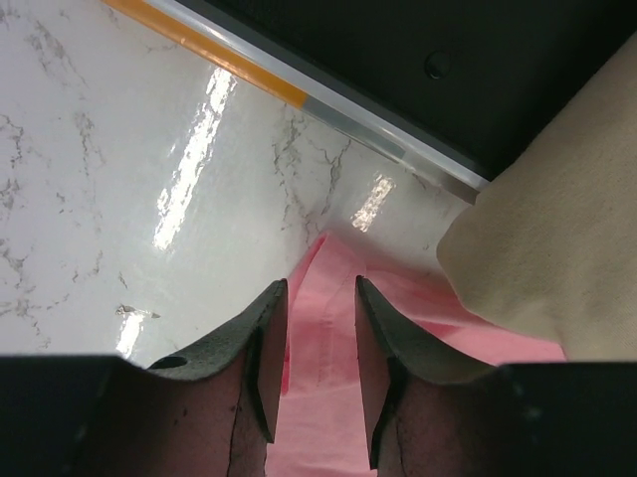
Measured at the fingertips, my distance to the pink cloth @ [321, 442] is 0.149 metres.
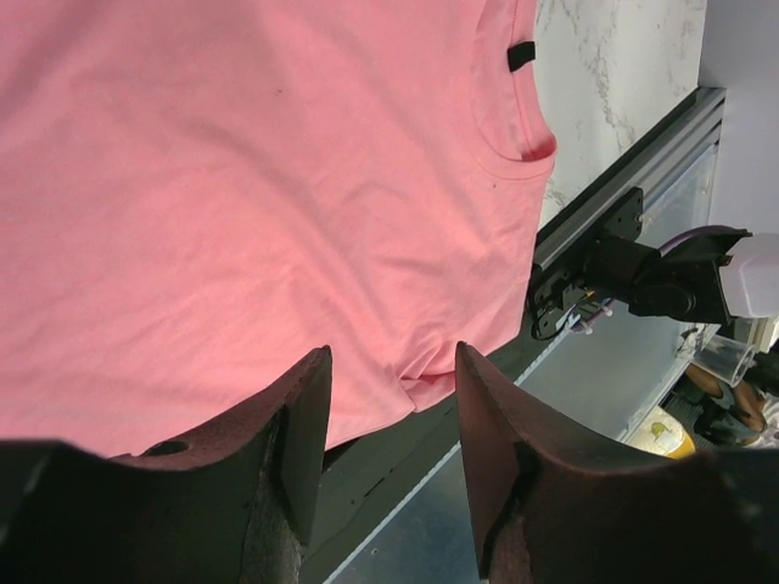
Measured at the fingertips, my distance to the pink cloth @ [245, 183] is 0.150 metres.
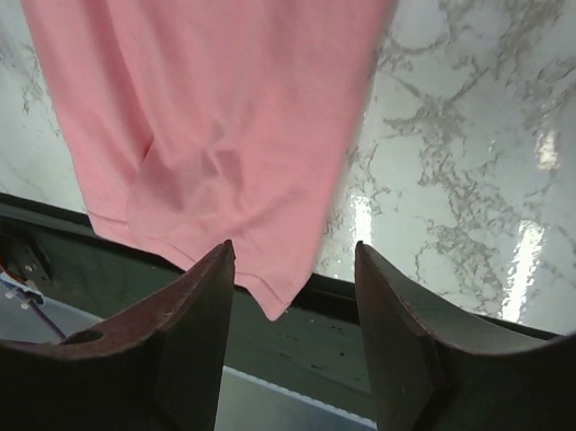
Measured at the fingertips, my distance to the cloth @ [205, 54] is 0.115 metres.
